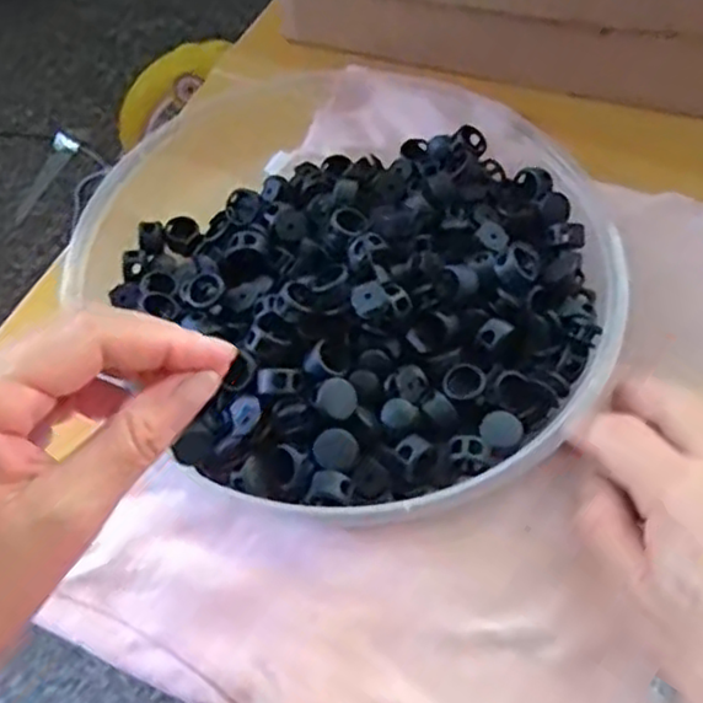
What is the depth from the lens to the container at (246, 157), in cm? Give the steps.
Edge pixels: (59, 295), (628, 295)
Real size across the view ≈ 25.9 cm
Size in pixels = 628 - 59 = 569 px
Focal length ≈ 790 px
Depth = focal length × real size / size in pixels = 790 × 25.9 / 569 = 36.0 cm
